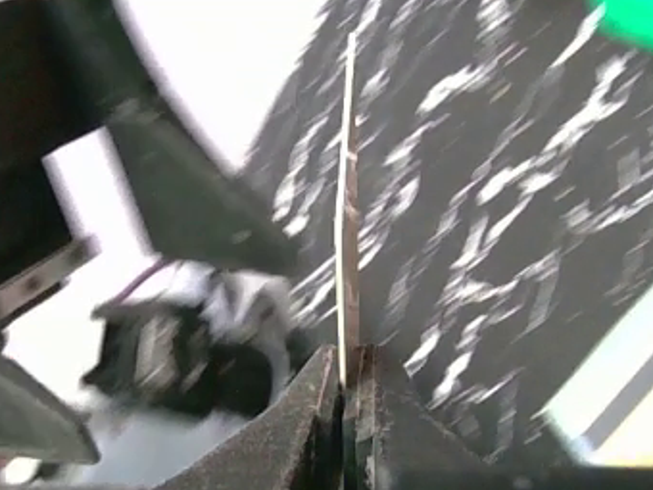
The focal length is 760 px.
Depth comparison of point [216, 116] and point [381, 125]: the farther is point [216, 116].
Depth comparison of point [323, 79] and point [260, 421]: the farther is point [323, 79].
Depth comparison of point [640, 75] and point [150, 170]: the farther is point [640, 75].
